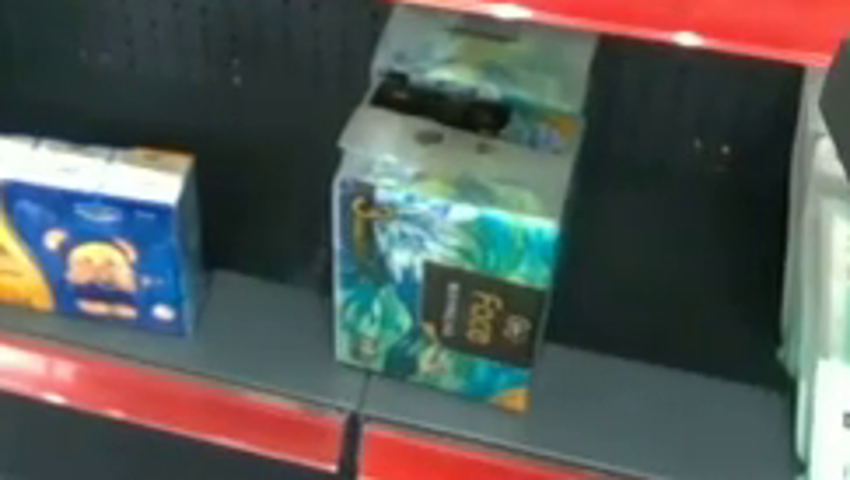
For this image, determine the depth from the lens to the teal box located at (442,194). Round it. 65 cm
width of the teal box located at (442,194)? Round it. 13 cm
